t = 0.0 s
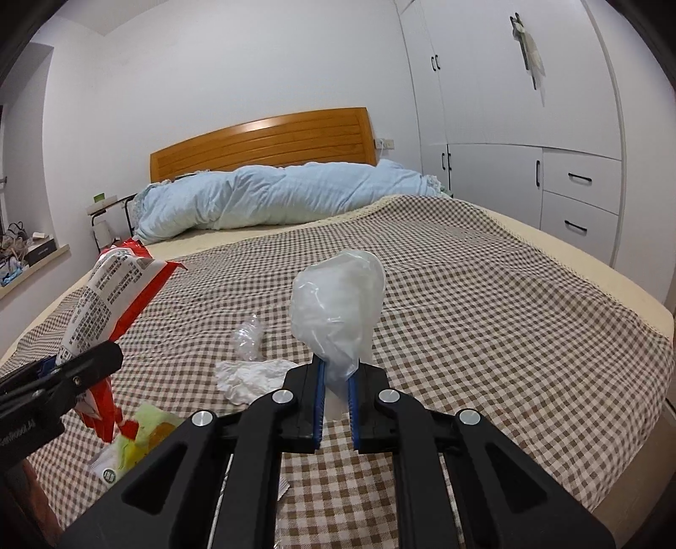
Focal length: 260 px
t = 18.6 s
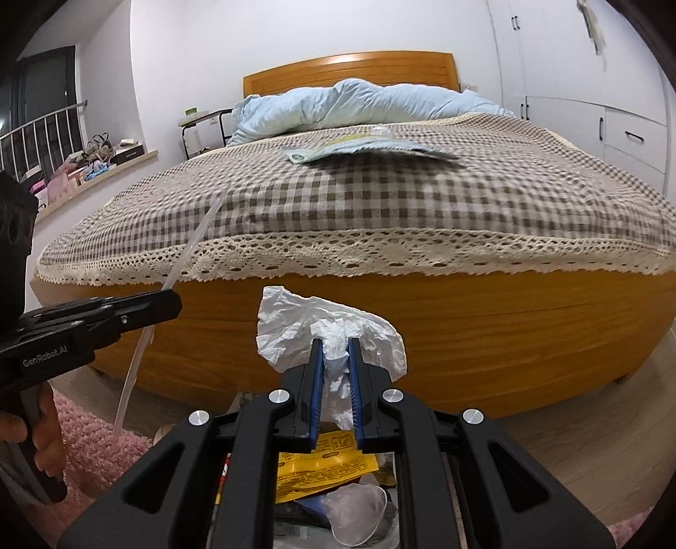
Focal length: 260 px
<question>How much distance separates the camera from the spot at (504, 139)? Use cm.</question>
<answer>40.4</answer>
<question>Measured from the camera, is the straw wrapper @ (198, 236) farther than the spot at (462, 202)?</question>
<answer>Yes</answer>
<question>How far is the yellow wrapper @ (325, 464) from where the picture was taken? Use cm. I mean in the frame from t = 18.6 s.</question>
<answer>24.0</answer>
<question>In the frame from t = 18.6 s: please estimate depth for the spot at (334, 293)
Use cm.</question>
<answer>19.8</answer>
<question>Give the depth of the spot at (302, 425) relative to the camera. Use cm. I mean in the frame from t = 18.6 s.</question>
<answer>6.8</answer>
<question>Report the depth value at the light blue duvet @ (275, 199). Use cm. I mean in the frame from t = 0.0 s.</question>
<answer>82.1</answer>
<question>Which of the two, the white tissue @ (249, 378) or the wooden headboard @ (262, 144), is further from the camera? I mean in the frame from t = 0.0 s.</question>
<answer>wooden headboard</answer>
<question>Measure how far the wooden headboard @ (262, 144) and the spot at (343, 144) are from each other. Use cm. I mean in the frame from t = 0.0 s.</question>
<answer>59.9</answer>
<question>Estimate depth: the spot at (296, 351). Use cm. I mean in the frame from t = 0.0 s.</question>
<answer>29.2</answer>
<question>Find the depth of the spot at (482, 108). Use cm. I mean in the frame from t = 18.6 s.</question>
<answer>73.2</answer>
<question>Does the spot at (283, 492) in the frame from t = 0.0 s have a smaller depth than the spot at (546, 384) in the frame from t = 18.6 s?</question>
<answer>Yes</answer>
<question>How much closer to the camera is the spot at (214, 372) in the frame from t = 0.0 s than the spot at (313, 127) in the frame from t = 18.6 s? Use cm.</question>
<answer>87.0</answer>
